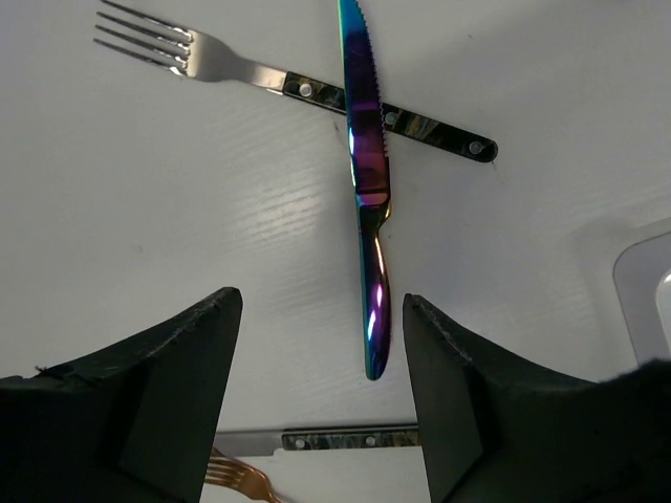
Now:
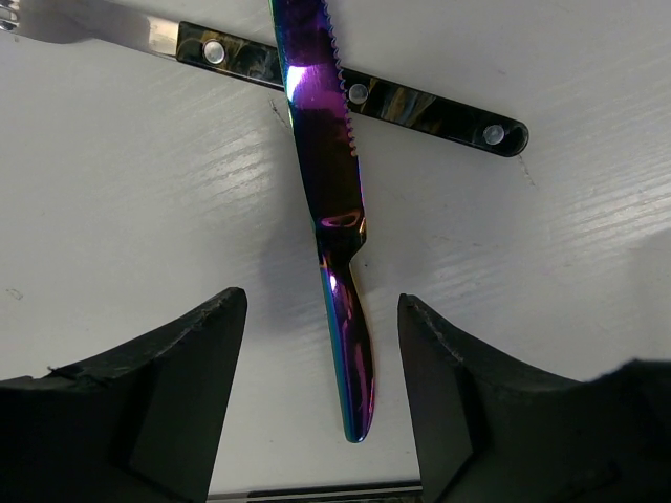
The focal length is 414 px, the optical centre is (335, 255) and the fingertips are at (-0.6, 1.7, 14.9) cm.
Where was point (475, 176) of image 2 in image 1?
[464, 176]
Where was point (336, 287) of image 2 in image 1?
[367, 249]
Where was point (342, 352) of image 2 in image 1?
[367, 302]
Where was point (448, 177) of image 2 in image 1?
[446, 176]
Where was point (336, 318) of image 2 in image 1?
[366, 273]
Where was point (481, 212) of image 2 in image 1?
[468, 201]
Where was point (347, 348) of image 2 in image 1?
[372, 298]
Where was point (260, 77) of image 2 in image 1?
[331, 105]
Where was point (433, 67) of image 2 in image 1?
[438, 105]
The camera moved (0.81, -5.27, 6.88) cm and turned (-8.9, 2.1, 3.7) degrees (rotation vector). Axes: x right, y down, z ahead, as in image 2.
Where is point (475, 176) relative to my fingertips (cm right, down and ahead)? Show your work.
Match in image 1: (464, 176)
Lens distortion: small
Without the rotation = (464, 176) rotated by (8.9, -2.1, -3.7) degrees = (445, 100)
Shift in y = 100 − 176 = -76 px
Pixels from centre = 100 − 255 = -155 px
Depth = (focal length × move down − pixels from centre × move ahead) ÷ shift = (414 × (-5.27) − (-155) × 6.88) ÷ (-76) = (-2181.78 − (-1066.4)) ÷ (-76) = -1115.38 ÷ (-76) = 14.7 cm
Right of the camera = (x − centre x) × depth ÷ focal length = (475 − 335) × 14.7 ÷ 414 = 5.0 cm
Down from the camera = (y − centre y) × depth ÷ focal length = (176 − 255) × 14.7 ÷ 414 = -2.8 cm
Offset = (right, down, depth) − fingertips = (5.0, -2.8, 14.7) − (-0.6, 1.7, 14.9) = (5.6, -4.5, -0.2) cm
Between the fingers? no
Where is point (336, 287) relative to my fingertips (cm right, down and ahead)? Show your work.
Match in image 1: (367, 249)
Lens distortion: small
Without the rotation = (367, 249) rotated by (8.9, -2.1, -3.7) degrees = (350, 183)
Shift in y = 183 − 287 = -104 px
Pixels from centre = 183 − 255 = -72 px
Depth = (focal length × move down − pixels from centre × move ahead) ÷ shift = (414 × (-5.27) − (-72) × 6.88) ÷ (-104) = (-2181.78 − (-495.36)) ÷ (-104) = -1686.42 ÷ (-104) = 16.2 cm
Right of the camera = (x − centre x) × depth ÷ focal length = (336 − 335) × 16.2 ÷ 414 = 0.0 cm
Down from the camera = (y − centre y) × depth ÷ focal length = (287 − 255) × 16.2 ÷ 414 = 1.3 cm
Offset = (right, down, depth) − fingertips = (0.0, 1.3, 16.2) − (-0.6, 1.7, 14.9) = (0.6, -0.4, 1.3) cm
Between the fingers? maybe
